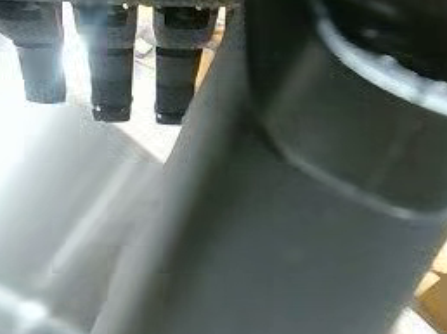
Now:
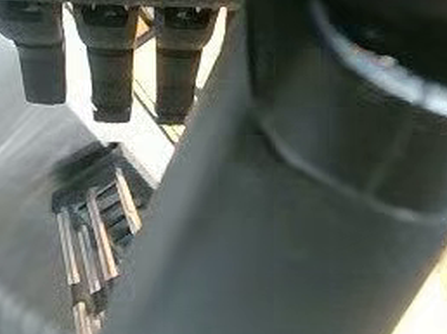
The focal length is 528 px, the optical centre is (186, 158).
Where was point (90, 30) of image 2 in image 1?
on the gripper
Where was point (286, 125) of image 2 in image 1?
on the gripper
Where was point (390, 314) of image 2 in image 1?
on the gripper
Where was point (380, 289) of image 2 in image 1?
on the gripper
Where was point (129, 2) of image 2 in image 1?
on the gripper
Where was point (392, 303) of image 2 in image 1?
on the gripper
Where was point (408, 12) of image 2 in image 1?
on the gripper
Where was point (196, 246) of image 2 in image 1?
on the gripper
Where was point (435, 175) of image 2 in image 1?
on the gripper
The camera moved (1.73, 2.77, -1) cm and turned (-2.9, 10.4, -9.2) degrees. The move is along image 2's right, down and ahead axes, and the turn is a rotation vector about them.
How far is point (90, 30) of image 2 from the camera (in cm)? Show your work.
Match in image 1: it moves with the camera, so can't triangulate
Estimated depth ≈ 12.7 cm
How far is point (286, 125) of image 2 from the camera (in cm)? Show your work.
Match in image 1: it moves with the camera, so can't triangulate
Estimated depth ≈ 5.5 cm
